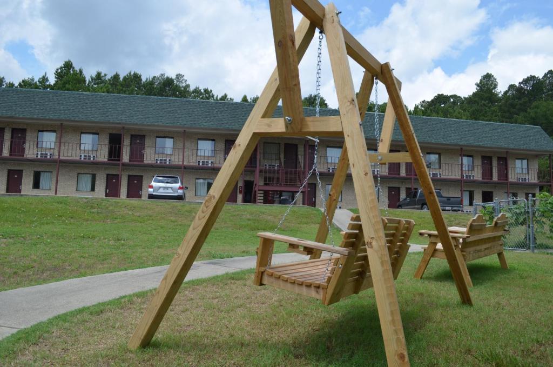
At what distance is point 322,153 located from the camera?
29047 mm

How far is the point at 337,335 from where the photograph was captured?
11.9 ft

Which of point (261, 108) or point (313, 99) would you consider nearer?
point (261, 108)

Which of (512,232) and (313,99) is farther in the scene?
(313,99)

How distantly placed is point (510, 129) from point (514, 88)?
39594 mm

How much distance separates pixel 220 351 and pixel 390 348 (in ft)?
4.64

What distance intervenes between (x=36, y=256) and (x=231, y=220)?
8.73 metres

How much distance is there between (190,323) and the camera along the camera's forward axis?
3973 mm

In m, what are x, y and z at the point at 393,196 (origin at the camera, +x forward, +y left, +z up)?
(29.03, -8.32, -0.92)

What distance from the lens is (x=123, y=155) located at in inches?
1058

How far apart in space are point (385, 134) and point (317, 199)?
2284 cm

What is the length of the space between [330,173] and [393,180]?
4840 millimetres

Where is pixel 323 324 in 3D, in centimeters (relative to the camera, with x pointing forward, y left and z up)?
(395, -45, -136)

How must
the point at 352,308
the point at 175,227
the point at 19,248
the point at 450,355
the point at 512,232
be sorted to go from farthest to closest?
the point at 175,227, the point at 512,232, the point at 19,248, the point at 352,308, the point at 450,355

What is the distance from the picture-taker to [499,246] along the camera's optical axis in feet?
22.6

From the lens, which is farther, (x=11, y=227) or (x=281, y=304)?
(x=11, y=227)

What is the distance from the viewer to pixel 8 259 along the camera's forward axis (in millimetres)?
7512

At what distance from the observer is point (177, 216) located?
1634cm

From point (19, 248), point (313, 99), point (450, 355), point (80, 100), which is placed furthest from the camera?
point (313, 99)

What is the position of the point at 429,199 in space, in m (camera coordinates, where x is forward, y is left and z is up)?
(4.36, -1.63, -0.17)

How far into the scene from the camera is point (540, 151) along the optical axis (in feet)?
99.0

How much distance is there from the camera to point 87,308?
14.5 ft

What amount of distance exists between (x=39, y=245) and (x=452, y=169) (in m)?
27.7
